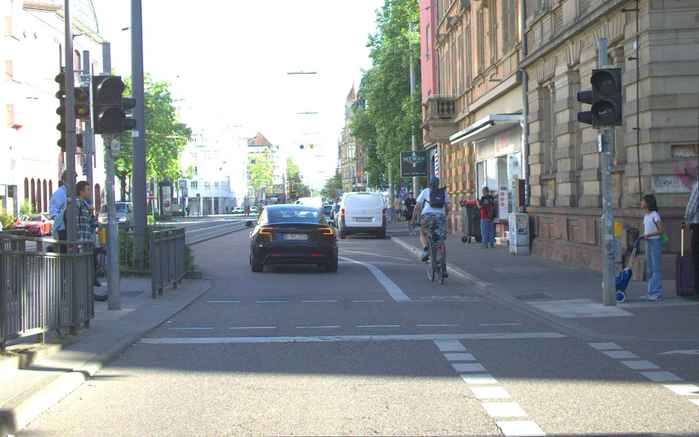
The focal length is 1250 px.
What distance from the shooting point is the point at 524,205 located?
3212 cm

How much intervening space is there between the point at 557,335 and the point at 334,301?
5.80 meters

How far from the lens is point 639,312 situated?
15.3 meters

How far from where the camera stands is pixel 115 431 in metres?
7.96

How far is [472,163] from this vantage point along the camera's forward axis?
4734cm

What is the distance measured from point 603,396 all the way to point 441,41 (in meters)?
47.8

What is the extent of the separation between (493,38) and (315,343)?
28602 mm

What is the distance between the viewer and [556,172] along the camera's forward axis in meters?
29.8

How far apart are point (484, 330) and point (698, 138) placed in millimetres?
7673

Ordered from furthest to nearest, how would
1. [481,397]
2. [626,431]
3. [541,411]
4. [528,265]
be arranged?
[528,265]
[481,397]
[541,411]
[626,431]

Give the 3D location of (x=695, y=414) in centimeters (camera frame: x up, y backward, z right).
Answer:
(-131, -822, 230)

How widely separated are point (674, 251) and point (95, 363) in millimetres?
8944

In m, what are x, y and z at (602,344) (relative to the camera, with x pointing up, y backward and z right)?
(-1.26, -12.12, 2.48)

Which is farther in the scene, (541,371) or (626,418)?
(541,371)

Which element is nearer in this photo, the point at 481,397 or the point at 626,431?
the point at 626,431

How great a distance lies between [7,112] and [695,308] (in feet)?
214

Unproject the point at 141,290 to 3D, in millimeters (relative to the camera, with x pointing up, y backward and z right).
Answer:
(-1166, -19263, -3182)

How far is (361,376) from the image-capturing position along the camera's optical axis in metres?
10.2

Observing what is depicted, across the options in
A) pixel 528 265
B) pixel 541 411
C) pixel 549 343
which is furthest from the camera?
pixel 528 265

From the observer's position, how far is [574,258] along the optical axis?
2633cm

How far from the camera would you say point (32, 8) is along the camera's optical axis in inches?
3122

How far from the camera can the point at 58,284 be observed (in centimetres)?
1182

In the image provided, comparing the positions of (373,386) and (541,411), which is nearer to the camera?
(541,411)
